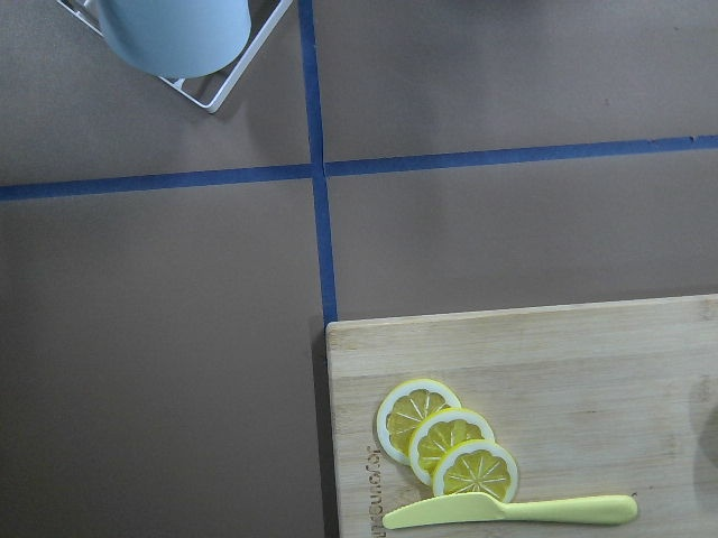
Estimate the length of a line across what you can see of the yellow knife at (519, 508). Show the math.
Real span ≈ 16.8 cm
Edge pixels: (391, 511), (636, 506)
Span in pixels = √((636 - 391)² + (511 - 506)²) = 245 px
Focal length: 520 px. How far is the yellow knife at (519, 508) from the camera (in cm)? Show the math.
Depth = focal length · real span / span in pixels = 520 · 16.8 / 245 = 35.7 cm
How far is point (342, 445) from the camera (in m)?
0.35
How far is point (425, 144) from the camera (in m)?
0.36
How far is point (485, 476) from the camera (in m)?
0.35
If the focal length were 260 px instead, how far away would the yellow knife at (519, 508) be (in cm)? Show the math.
Depth = focal length · real span / span in pixels = 260 · 16.8 / 245 = 17.8 cm
